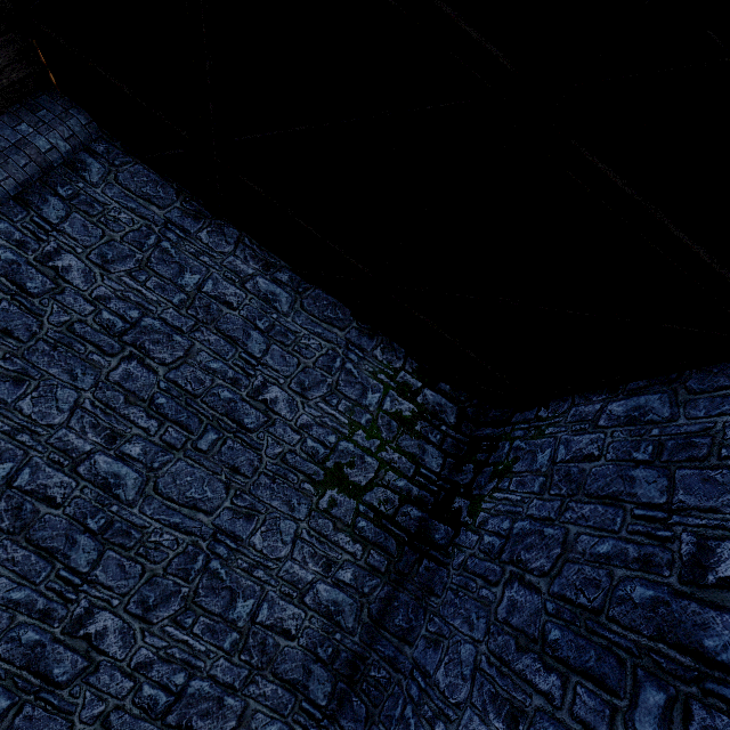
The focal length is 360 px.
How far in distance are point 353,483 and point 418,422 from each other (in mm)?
1541

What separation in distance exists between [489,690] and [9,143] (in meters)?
8.93

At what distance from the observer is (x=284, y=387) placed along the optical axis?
584 cm

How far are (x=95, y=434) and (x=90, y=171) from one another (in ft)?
13.5

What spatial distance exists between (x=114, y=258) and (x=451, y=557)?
6.63m

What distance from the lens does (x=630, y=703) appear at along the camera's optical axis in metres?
2.51

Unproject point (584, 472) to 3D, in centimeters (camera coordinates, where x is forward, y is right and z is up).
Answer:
(405, 244, -120)

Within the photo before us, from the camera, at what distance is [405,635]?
4926 mm

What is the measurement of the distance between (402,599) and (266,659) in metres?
1.97

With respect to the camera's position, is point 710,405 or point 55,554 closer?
point 710,405

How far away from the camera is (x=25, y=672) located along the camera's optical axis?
414 centimetres

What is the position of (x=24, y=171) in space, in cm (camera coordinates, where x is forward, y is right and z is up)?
(525, -490, 278)

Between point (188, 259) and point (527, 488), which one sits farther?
point (188, 259)

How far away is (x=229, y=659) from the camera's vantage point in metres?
4.74

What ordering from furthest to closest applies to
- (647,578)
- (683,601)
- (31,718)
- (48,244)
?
(48,244), (31,718), (647,578), (683,601)

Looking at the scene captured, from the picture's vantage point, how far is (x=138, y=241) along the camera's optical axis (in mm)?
5703

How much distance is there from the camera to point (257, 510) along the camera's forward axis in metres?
5.28

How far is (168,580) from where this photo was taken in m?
4.75

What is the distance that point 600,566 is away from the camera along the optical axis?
3262 mm

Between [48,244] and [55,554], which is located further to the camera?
[48,244]

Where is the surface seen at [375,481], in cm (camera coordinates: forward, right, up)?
(591, 18, -189)

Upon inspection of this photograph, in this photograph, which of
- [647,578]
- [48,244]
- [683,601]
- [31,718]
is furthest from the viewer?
[48,244]

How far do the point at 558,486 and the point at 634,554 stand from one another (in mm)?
1192
